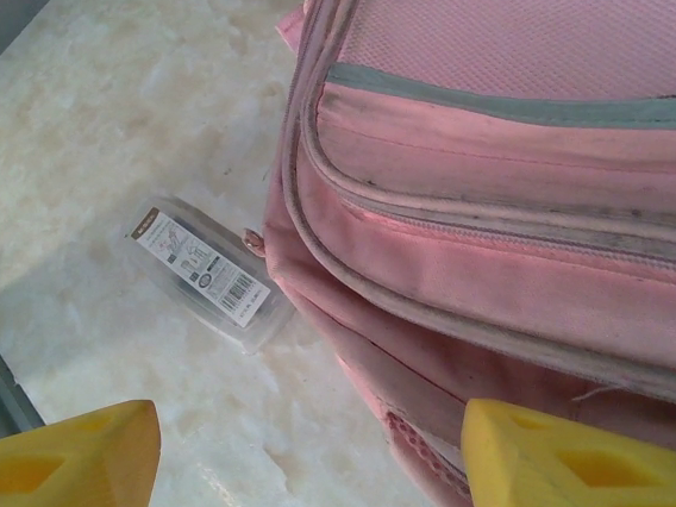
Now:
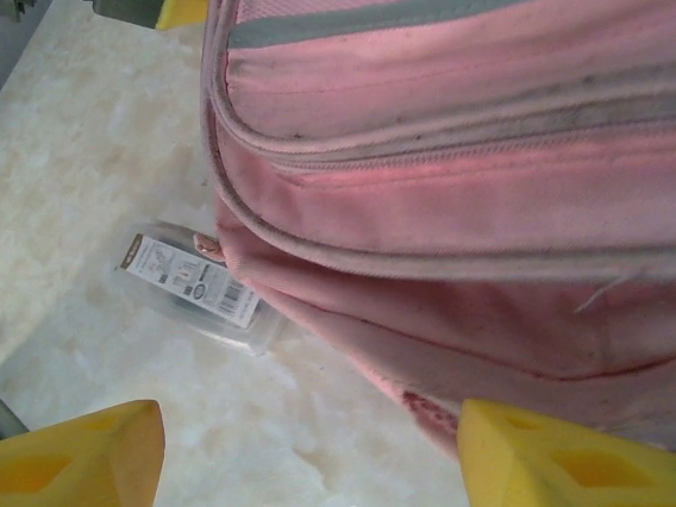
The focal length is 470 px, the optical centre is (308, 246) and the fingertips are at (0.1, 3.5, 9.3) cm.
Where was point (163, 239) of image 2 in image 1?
[178, 220]
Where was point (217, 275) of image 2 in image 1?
[225, 270]
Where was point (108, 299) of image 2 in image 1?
[111, 261]
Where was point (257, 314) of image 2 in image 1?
[257, 317]
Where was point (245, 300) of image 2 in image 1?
[248, 301]
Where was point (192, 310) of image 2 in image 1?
[194, 295]
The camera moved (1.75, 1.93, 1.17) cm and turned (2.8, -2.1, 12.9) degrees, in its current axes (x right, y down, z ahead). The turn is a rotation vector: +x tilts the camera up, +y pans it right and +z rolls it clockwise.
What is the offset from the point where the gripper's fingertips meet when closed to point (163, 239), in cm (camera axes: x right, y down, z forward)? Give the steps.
Match in image 1: (178, 220)
Lens distortion: small
Without the rotation = (178, 220) rotated by (-2.8, 2.1, -12.9) degrees = (196, 270)
Disparity in x = 196 - 163 = 33 px
Pixels from centre = 196 - 308 = -112 px
Depth = (focal length · move right - pixels from centre · move ahead) / disparity = (470 · 1.75 - (-112) · 1.17) / 33 = (822.5 - (-131.04)) / 33 = 953.54 / 33 = 28.9 cm
Right of the camera = (x - centre x) · depth / focal length = (163 - 308) · 28.9 / 470 = -8.9 cm
Down from the camera = (y - centre y) · depth / focal length = (239 - 246) · 28.9 / 470 = -0.4 cm
Offset = (right, down, depth) - fingertips = (-8.9, -0.4, 28.9) - (0.1, 3.5, 9.3) = (-9.0, -3.9, 19.6) cm
Would the fingertips close on that exact spot? no
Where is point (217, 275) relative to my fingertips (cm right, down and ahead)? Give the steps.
Match in image 1: (225, 270)
Lens distortion: small
Without the rotation = (225, 270) rotated by (-2.8, 2.1, -12.9) degrees = (252, 309)
Disparity in x = 252 - 217 = 35 px
Pixels from centre = 252 - 308 = -56 px
Depth = (focal length · move right - pixels from centre · move ahead) / disparity = (470 · 1.75 - (-56) · 1.17) / 35 = (822.5 - (-65.52)) / 35 = 888.02 / 35 = 25.4 cm
Right of the camera = (x - centre x) · depth / focal length = (217 - 308) · 25.4 / 470 = -4.9 cm
Down from the camera = (y - centre y) · depth / focal length = (275 - 246) · 25.4 / 470 = 1.6 cm
Offset = (right, down, depth) - fingertips = (-4.9, 1.6, 25.4) - (0.1, 3.5, 9.3) = (-5.0, -1.9, 16.1) cm
Would the fingertips close on that exact spot? no
